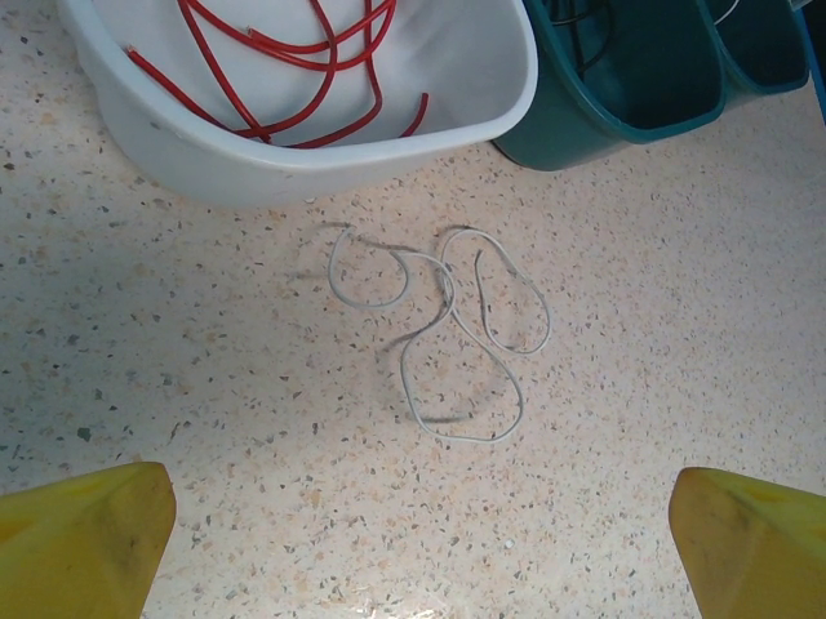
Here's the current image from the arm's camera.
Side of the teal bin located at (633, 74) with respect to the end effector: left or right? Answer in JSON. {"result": "right"}
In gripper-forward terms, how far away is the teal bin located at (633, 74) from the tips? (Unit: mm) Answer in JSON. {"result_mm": 299}
